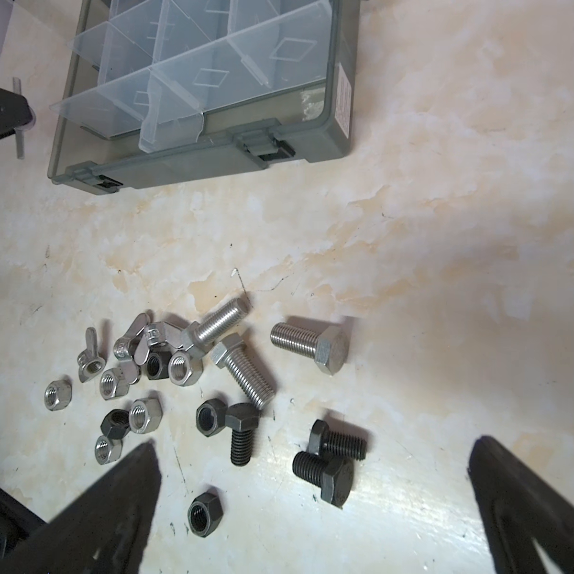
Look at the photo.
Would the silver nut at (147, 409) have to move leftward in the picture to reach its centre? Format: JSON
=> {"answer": "no"}
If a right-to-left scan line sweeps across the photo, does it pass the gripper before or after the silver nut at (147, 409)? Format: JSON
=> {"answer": "before"}
